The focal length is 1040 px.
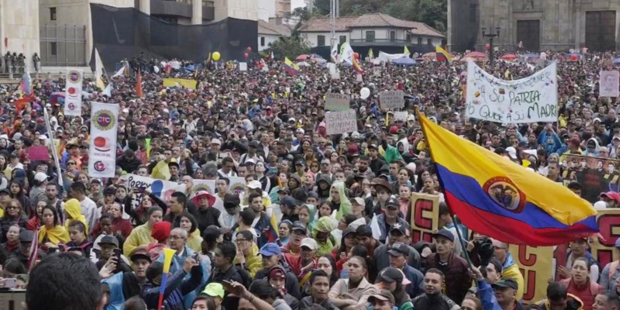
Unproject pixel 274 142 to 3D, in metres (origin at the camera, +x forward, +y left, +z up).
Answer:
(16.31, 0.56, 0.20)

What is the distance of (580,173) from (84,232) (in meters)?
6.27

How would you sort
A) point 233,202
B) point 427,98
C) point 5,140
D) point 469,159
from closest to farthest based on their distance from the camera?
point 469,159, point 233,202, point 5,140, point 427,98

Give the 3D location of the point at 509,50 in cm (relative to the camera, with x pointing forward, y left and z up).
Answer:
(7162, -1369, 715)

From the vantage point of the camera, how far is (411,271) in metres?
8.02

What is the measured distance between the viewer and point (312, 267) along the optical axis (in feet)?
27.6

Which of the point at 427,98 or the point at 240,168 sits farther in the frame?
the point at 427,98

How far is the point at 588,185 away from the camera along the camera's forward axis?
12719 mm

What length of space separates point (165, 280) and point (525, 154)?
8.42 m

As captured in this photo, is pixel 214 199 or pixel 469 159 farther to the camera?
pixel 214 199

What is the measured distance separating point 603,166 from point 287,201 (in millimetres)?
4262

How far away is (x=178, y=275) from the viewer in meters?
7.54

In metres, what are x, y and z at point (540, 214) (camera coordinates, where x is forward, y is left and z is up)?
(7.18, -1.58, -0.41)

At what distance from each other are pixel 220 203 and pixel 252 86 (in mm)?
24982

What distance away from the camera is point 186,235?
28.1 ft

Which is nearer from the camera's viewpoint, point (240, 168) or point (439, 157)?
point (439, 157)

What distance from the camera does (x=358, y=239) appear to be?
29.1ft

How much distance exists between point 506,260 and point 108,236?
3285 millimetres

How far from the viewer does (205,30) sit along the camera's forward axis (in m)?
45.4

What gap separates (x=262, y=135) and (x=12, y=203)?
21.7 feet

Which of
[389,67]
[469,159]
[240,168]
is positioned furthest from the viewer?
[389,67]

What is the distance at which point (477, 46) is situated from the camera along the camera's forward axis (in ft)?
241

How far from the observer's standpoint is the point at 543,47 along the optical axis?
7175 centimetres
